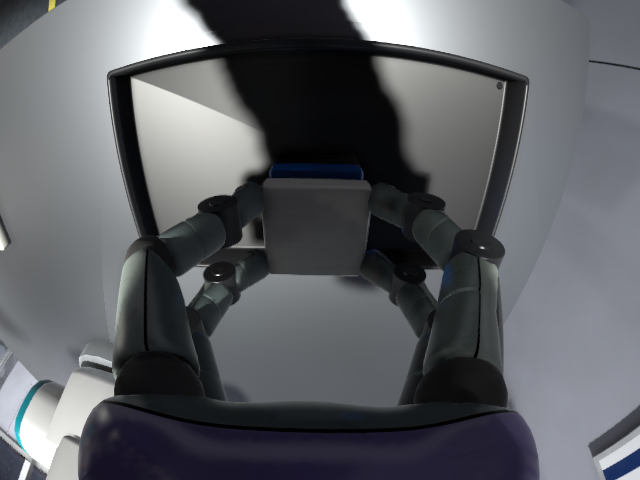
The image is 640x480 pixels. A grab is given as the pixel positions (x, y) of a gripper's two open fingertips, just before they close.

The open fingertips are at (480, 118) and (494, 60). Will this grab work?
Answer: No

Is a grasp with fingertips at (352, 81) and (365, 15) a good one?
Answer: Yes

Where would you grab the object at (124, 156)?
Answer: [[317, 25], [317, 67]]

